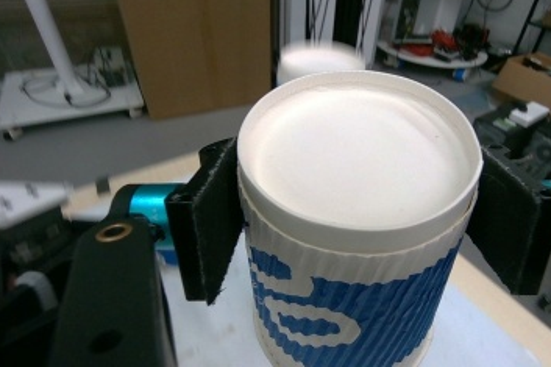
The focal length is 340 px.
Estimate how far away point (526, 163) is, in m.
1.604
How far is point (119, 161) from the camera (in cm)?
163.6
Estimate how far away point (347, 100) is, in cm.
10.4
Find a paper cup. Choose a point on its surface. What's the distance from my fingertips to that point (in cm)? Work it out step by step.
Where the fingertips would meet: at (349, 198), depth ≈ 11.2 cm
Paper cup: at (361, 153), depth ≈ 8.9 cm
Forward = object depth - fingertip depth = 8.9 - 11.2 = -2.3 cm
Right of the fingertips ≈ 0.1 cm
Down from the fingertips ≈ -1.3 cm
Straight-line distance = √(forward² + right² + down²) = √((-2.3)² + 0.1² + (-1.3)²) = 2.6 cm
